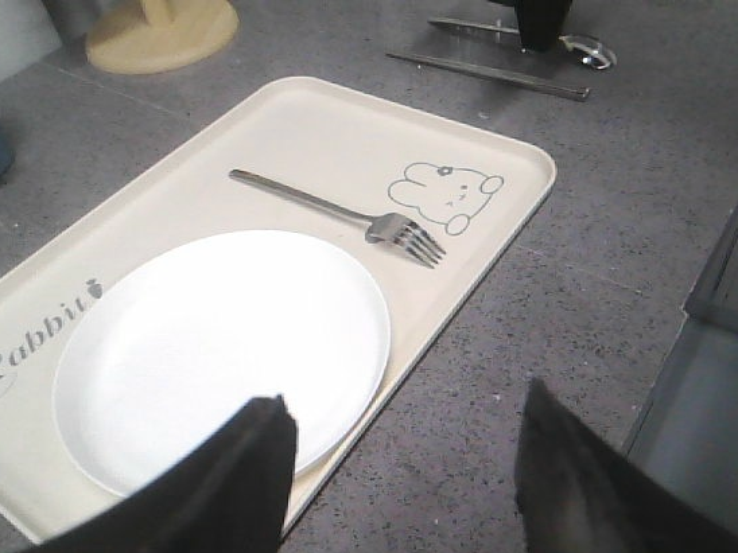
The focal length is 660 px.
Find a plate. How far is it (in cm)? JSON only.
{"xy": [230, 319], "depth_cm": 39.8}
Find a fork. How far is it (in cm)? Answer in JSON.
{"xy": [395, 229], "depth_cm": 44.0}
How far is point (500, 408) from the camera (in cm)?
34.9
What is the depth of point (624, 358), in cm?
36.3
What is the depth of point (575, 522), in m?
0.094
